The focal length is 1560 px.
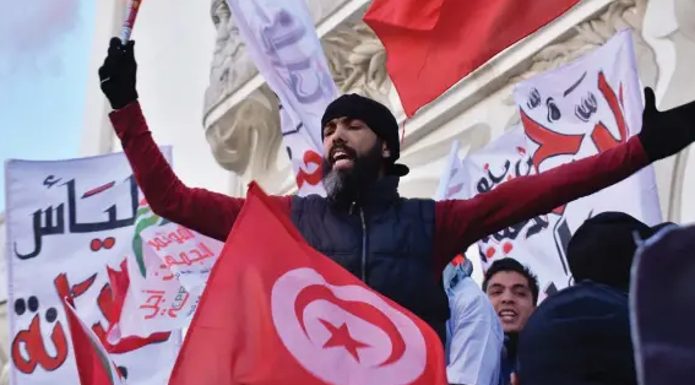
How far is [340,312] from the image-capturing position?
3.88 m

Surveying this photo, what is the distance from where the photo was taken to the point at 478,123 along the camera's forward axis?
31.5ft

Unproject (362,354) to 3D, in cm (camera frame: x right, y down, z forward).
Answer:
(4, 40, 381)

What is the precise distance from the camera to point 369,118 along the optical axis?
4442mm

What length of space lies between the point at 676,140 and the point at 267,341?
119 centimetres

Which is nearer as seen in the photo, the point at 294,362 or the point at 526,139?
the point at 294,362

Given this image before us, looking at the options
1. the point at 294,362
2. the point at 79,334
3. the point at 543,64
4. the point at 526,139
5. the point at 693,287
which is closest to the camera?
the point at 693,287

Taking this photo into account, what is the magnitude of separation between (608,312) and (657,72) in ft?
16.6

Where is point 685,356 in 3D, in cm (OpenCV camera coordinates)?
(63, 31, 292)

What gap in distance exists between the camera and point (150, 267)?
7.82 meters

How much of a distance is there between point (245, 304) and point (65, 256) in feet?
15.2

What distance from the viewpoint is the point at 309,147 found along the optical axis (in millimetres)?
7126

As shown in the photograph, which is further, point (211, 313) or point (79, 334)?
point (79, 334)

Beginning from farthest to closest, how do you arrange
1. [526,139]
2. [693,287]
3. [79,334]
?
[526,139], [79,334], [693,287]

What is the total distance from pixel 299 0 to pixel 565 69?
1.37 metres

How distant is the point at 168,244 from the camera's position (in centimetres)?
743

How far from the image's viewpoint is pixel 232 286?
3.89 meters

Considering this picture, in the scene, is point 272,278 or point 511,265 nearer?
point 272,278

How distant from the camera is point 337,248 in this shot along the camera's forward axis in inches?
168

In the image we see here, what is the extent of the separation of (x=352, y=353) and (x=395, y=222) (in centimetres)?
58

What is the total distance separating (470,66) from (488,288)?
1127 mm

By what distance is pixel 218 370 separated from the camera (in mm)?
3715

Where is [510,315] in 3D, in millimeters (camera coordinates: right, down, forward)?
(601, 454, 5758)
